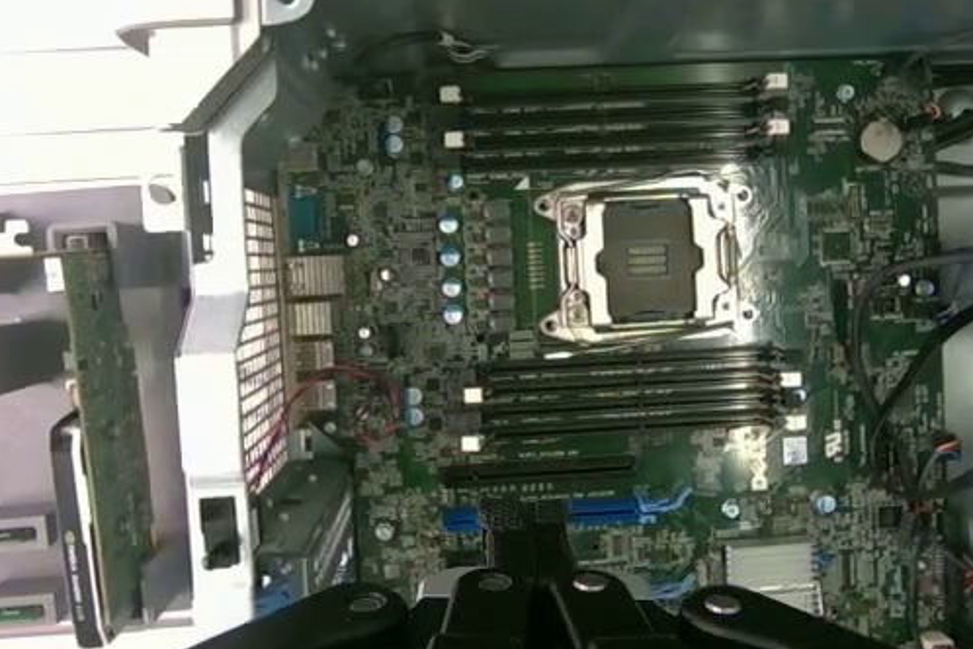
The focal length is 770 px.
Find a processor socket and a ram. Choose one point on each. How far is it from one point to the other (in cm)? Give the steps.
Processor socket: at (641, 259), depth ≈ 35.8 cm
Ram: at (622, 419), depth ≈ 36.2 cm
Offset across the image ≈ 7.6 cm
Depth offset = 36.2 − 35.8 = 0.4 cm
Distance = √(offset across the image² + depth offset²) = √(7.6² + 0.4²) = 7.6 cm
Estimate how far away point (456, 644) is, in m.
0.088
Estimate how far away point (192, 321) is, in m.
0.215
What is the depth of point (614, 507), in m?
0.359
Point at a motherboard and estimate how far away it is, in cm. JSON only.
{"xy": [399, 262], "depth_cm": 35.8}
